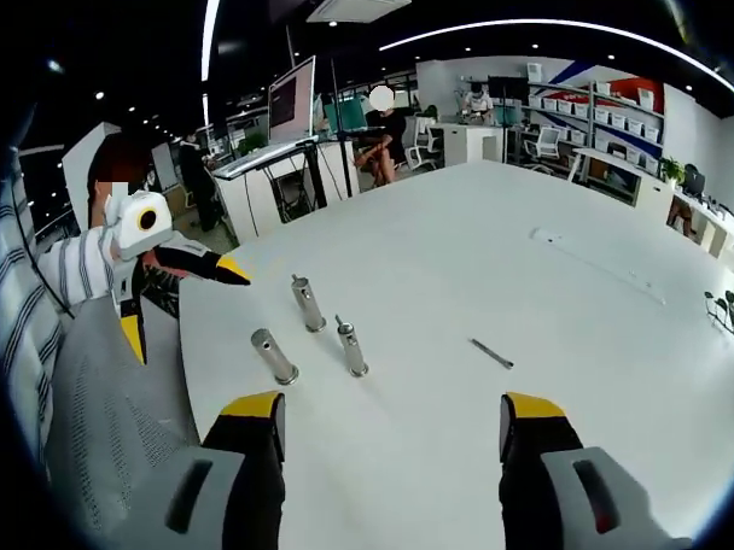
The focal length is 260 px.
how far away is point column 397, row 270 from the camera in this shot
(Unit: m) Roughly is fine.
It's 0.36 m away.
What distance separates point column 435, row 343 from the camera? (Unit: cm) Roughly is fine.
Maybe 25 cm.
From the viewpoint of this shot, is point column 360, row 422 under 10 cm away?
No
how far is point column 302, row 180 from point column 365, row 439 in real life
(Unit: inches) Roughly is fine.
Around 100 in, point to point.
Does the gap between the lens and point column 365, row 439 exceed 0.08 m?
Yes
